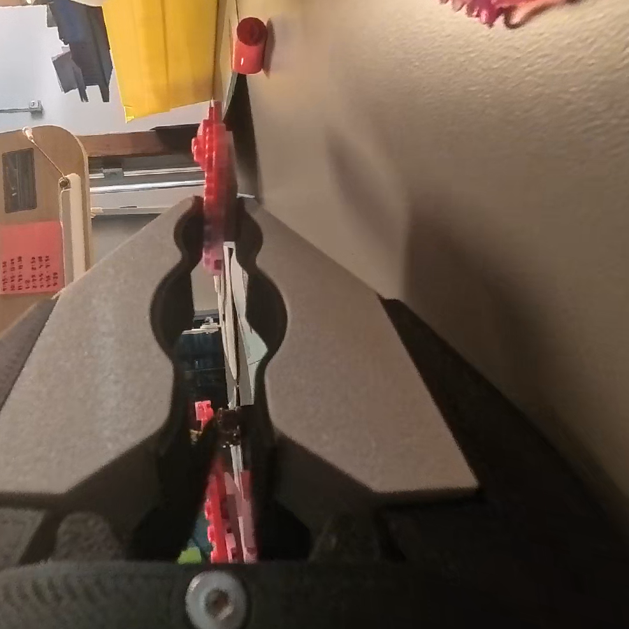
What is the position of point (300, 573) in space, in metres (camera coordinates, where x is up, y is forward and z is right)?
(-0.026, 0.057, -0.002)

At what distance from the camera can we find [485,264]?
96 mm

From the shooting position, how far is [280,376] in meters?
0.082

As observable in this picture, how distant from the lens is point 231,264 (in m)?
0.482

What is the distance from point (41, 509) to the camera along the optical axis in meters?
0.060

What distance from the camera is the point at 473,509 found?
0.232 feet

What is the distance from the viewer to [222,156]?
126 millimetres

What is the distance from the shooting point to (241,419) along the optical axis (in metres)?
0.199

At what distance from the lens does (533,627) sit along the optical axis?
0.200ft

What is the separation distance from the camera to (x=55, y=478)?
6.3 centimetres
